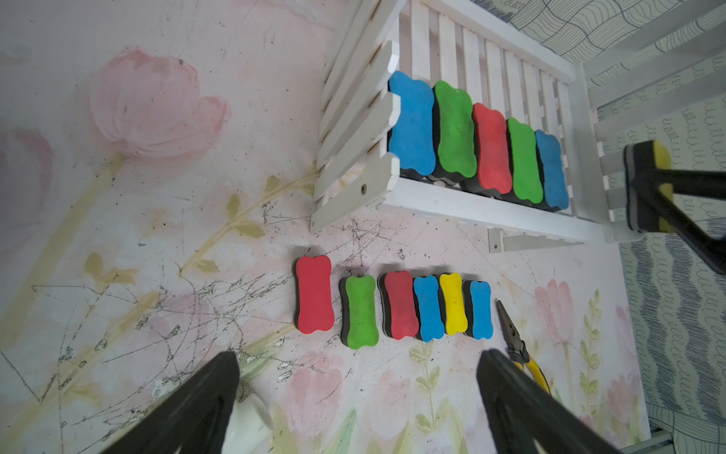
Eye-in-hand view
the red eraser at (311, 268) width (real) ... 3 centimeters
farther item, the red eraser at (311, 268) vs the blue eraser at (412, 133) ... The red eraser
